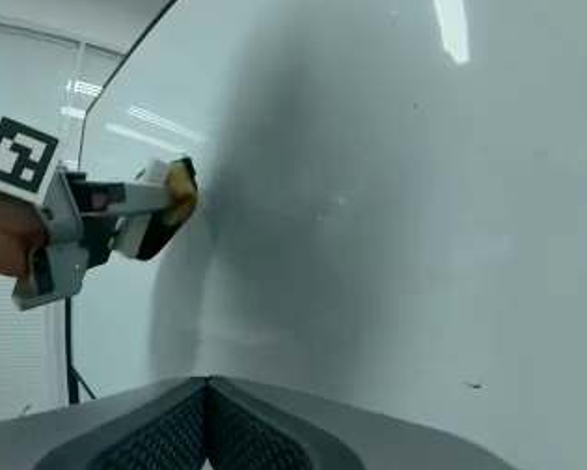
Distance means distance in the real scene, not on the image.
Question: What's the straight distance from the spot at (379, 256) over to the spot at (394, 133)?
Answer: 3.4 in

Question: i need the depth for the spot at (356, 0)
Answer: 8.4 in

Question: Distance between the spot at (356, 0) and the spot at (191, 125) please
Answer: 9.6 in

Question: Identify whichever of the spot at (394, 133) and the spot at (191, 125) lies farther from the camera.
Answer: the spot at (191, 125)

